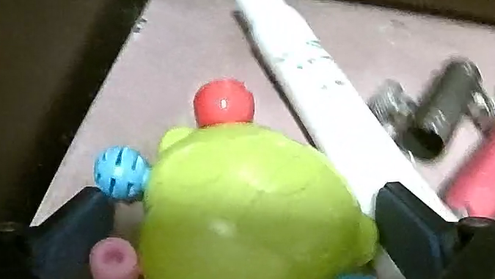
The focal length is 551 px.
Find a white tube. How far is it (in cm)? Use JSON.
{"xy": [320, 83], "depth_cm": 19.5}
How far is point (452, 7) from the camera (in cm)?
26.2
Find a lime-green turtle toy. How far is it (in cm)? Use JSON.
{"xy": [247, 237], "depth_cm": 12.4}
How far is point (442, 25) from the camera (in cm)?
26.8
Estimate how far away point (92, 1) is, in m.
0.227
